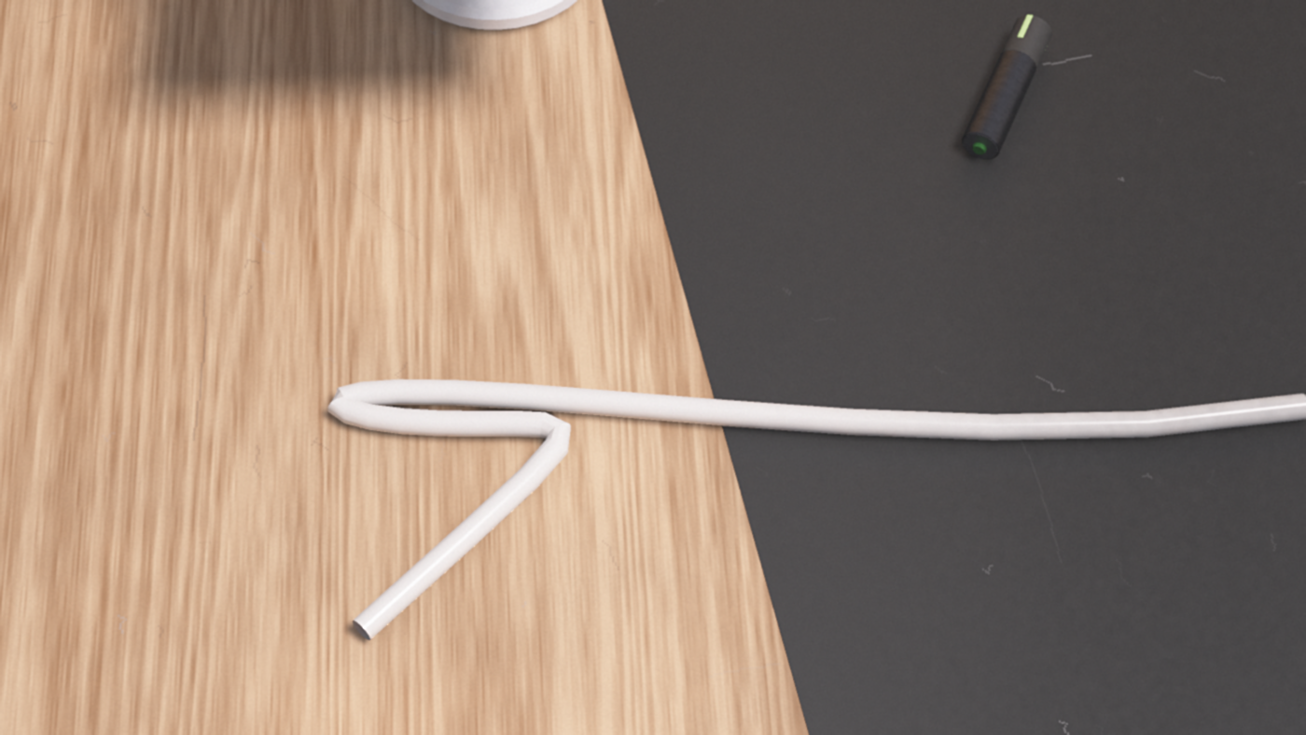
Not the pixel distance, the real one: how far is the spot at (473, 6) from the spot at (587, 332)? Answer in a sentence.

That's roughly 10.6 cm.

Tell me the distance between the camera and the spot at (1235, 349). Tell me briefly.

62.2 cm from the camera.

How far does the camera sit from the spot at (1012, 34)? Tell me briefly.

Roughly 66.7 cm.

